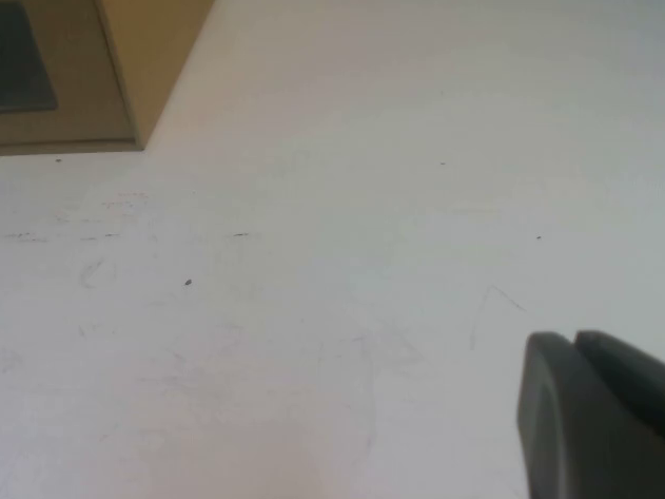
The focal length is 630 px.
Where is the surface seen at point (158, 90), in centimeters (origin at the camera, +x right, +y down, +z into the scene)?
(-13.5, -12.4, 49.8)

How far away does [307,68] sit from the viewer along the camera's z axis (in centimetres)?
54.9

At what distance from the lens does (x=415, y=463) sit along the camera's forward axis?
24.8 centimetres

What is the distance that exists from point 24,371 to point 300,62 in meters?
0.362

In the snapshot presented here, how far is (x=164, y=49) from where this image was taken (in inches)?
20.44

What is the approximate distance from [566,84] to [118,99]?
32.6 centimetres

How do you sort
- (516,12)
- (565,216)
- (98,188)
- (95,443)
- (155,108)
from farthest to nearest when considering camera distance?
(516,12)
(155,108)
(98,188)
(565,216)
(95,443)

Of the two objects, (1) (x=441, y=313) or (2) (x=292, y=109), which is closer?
(1) (x=441, y=313)

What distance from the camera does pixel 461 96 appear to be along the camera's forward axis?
1.596 ft

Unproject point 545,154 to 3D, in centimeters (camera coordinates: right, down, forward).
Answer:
(13.6, -6.1, 41.3)

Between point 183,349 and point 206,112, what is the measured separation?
0.823ft

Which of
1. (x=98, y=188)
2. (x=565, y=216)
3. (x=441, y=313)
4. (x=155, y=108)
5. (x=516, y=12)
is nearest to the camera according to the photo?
(x=441, y=313)

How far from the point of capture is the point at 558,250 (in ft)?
1.114

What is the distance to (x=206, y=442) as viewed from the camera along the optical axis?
10.29 inches

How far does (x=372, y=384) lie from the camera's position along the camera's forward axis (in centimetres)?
27.9

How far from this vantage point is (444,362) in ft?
0.939

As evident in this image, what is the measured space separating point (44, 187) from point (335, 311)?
0.775ft

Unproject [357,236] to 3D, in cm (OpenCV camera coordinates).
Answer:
(1.4, -0.7, 36.1)

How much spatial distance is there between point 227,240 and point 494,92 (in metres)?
0.246

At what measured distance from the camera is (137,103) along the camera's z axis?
454mm

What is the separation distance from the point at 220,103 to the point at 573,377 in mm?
453

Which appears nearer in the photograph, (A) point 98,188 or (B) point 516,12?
(A) point 98,188

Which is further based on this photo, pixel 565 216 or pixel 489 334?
pixel 565 216
